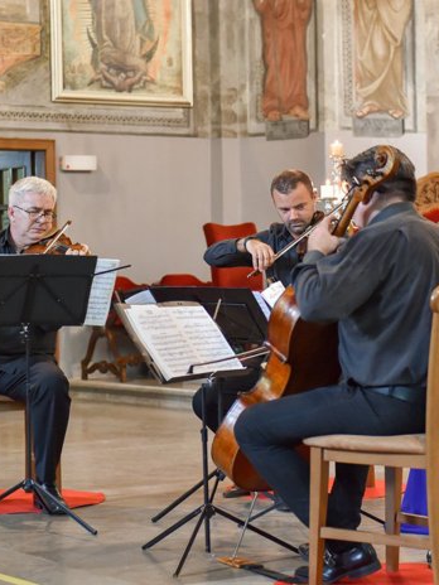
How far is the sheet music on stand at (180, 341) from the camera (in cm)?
435.9
